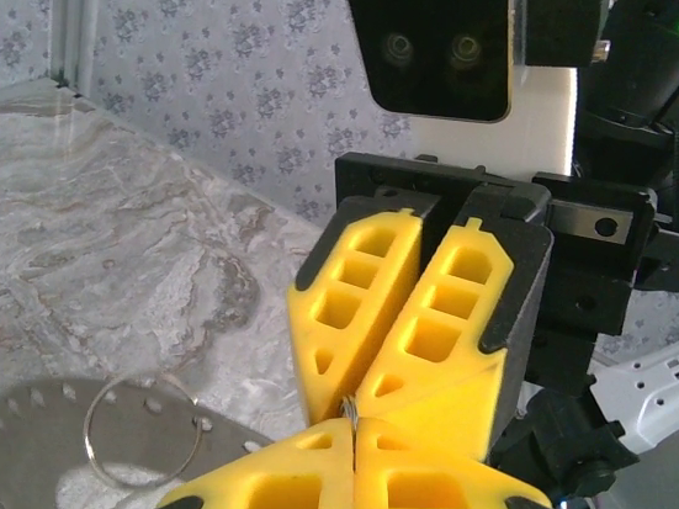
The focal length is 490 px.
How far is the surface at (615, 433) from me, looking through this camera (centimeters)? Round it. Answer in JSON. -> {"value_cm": 38}
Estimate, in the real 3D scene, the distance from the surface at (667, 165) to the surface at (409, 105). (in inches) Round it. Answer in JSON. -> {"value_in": 5}
